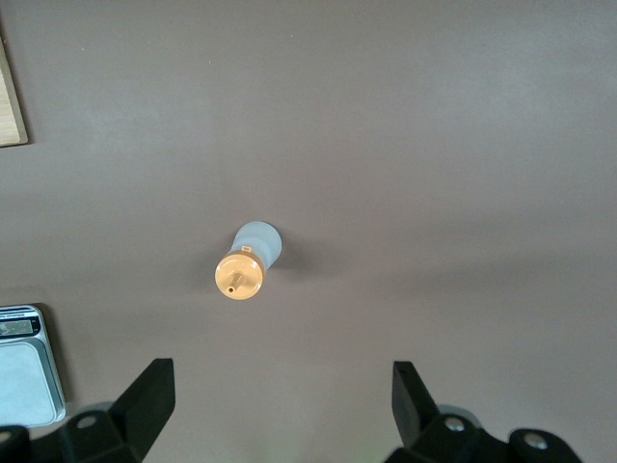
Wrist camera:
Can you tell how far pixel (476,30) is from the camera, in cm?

49.2 cm.

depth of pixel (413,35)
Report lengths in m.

0.495 m.

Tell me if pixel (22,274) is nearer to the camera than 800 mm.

Yep.

